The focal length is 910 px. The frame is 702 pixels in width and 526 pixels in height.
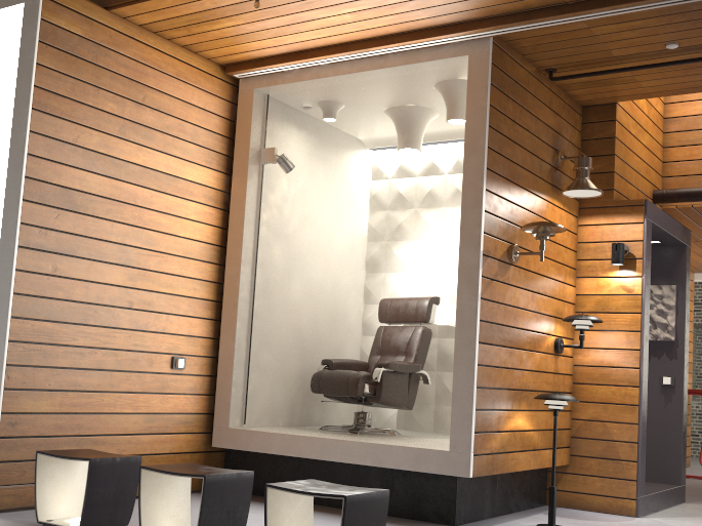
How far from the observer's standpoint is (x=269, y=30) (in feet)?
19.4

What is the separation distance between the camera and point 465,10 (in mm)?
5421

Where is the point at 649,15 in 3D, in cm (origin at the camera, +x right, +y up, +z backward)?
(174, 144, -532)

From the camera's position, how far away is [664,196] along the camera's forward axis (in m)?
7.72

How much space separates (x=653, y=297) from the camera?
781 cm

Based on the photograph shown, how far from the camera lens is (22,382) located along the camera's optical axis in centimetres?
514

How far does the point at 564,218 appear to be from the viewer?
6716 mm

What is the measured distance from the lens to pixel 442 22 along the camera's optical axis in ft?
18.4

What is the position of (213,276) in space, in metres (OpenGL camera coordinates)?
(-0.99, -0.10, -6.52)

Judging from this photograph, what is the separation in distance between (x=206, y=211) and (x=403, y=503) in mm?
2445

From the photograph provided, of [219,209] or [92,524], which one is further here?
[219,209]

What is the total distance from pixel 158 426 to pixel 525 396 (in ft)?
8.05

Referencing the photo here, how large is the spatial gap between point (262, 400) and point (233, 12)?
276cm

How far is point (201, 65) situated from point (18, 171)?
1748 millimetres

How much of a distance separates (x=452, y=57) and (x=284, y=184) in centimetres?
177

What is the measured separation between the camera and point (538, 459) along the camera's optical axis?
20.4 ft

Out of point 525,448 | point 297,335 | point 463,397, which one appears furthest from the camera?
point 297,335

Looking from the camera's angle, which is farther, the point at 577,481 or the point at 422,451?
the point at 577,481

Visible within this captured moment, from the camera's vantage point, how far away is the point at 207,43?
6.21 meters

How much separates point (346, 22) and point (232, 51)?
1032 millimetres

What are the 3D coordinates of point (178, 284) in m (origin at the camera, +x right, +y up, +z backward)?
(-1.18, -0.15, -6.22)

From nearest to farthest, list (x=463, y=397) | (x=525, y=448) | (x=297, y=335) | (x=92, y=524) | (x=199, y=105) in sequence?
1. (x=92, y=524)
2. (x=463, y=397)
3. (x=525, y=448)
4. (x=199, y=105)
5. (x=297, y=335)
